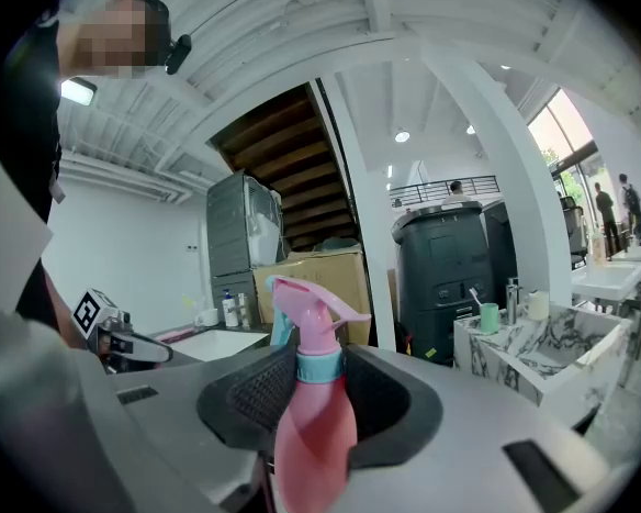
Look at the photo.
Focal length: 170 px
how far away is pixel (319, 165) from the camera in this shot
1.97 metres.
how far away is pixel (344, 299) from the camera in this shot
0.67 metres.
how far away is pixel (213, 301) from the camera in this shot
1.29 metres.
